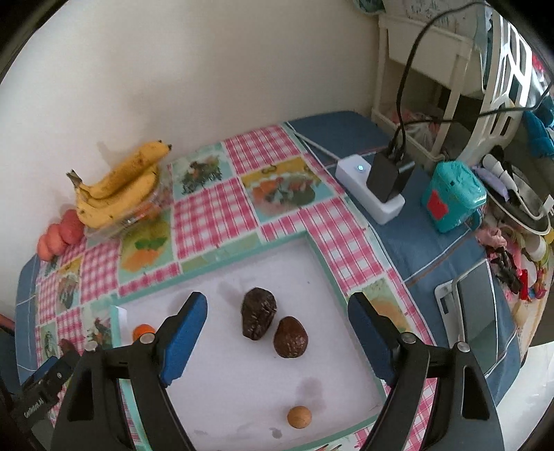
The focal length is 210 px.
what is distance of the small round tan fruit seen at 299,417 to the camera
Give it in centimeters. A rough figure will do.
Roughly 15 centimeters.
